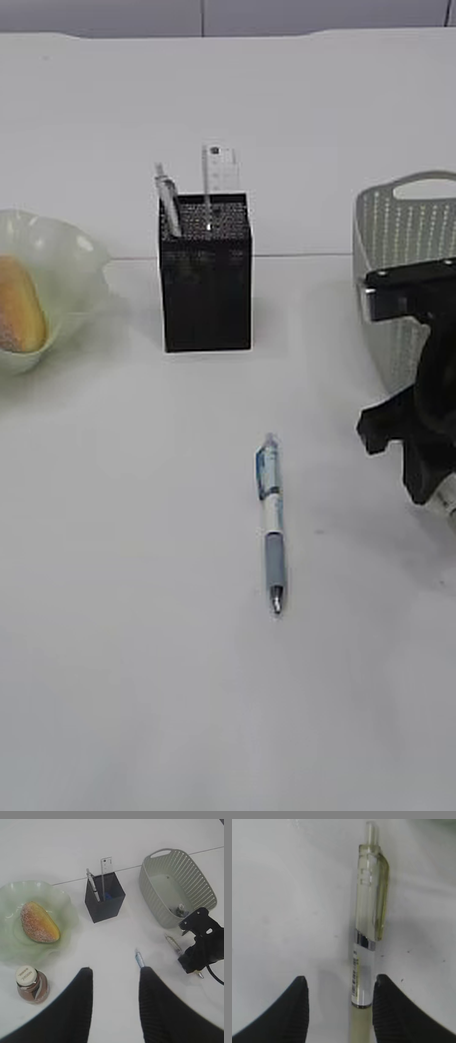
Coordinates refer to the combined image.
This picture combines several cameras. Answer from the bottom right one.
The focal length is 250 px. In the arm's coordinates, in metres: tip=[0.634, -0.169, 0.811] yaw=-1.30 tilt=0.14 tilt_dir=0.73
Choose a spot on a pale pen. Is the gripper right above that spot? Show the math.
Pale pen: at (366, 935)
Spot straight below the gripper: (341, 963)
Offset right in the picture ≈ 0.014 m
Offset up in the picture ≈ 0.020 m
Picture right, in the arm's axes = (cos(yaw), sin(yaw)) = (cos(-1.30), sin(-1.30)) = (0.267, -0.964)
Picture up, in the arm's axes = (-sin(yaw), cos(yaw)) = (0.964, 0.267)
Move = offset right · picture right + offset up · picture up = 0.014 · (0.267, -0.964) + 0.020 · (0.964, 0.267) = (0.023, -0.008) m
New position = tip + move = (0.634, -0.169) + (0.023, -0.008) = (0.657, -0.177) m
Distance to move = √(0.023² + (-0.008)²) = 0.024 m
Lined up (within 0.02 m)? 0.024 ≥ 0.02, so no
